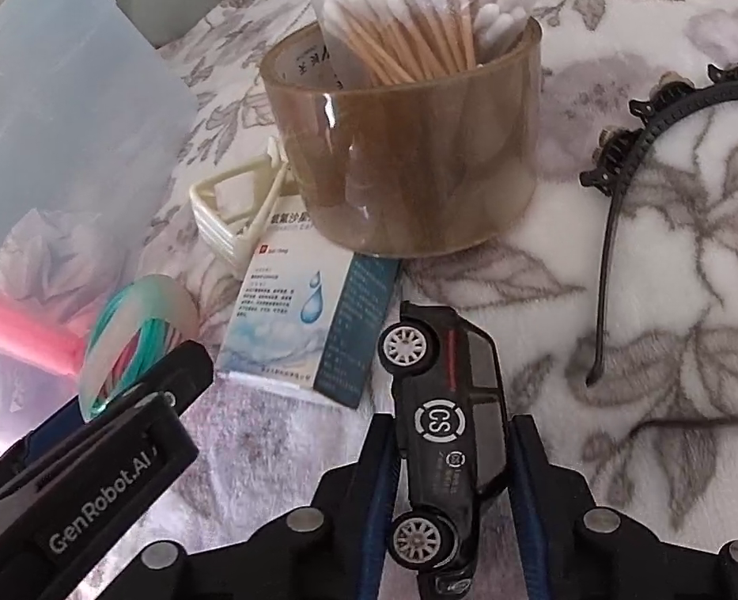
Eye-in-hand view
Question: What distance is the point at (439,12) from the camera at? Report lengths in centimetres.
Answer: Its depth is about 11.3cm.

Question: Which sits closer to the camera, the point at (488,95) or the point at (558,332), in this frame?
Answer: That would be the point at (488,95).

Question: Give the depth of the point at (111,135) relative to the camera. Report lengths in centimetres.
Answer: The depth is 25.7cm.

Question: State how much farther from the camera the point at (184,255) is than the point at (551,558). Report lengths in centimetres.
Answer: It's 18.0cm farther away.

Question: Guess how far the point at (709,135) is from the lens. Report lengths in centimetres.
Answer: 13.0cm from the camera.

Question: Could you work out the distance between the point at (551,558) and the point at (184,255)? Report lengths in centimetres.
Answer: roughly 23.0cm

